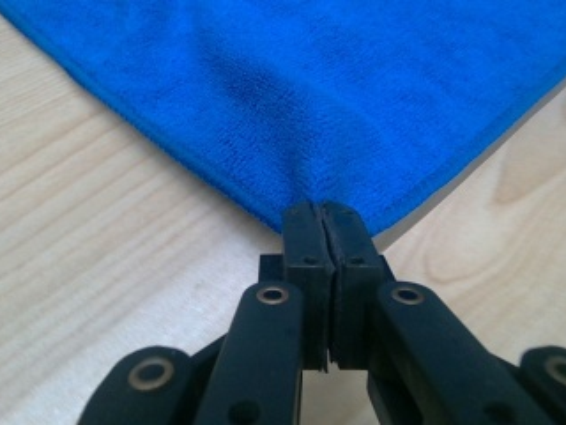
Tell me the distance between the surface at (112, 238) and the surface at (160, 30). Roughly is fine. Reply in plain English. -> Measured in 3D, the distance from the surface at (112, 238) to the surface at (160, 30) is 95 mm.
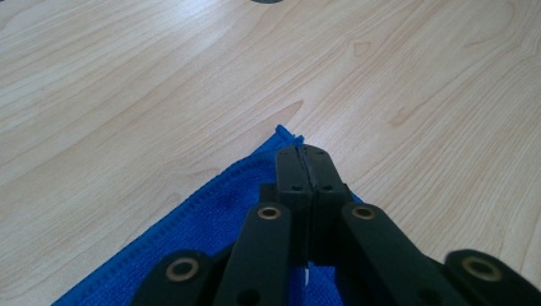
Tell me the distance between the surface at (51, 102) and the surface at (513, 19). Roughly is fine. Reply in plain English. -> Measured in 3D, the distance from the surface at (51, 102) to the surface at (513, 19) is 381 mm.
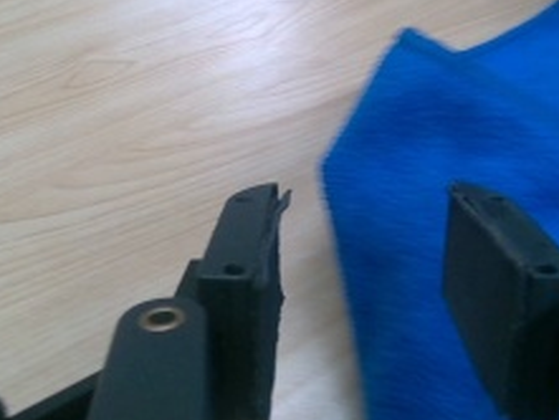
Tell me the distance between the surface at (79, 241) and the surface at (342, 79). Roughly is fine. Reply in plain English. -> Measured in 3D, the distance from the surface at (79, 241) to the surface at (342, 79) is 133 mm.
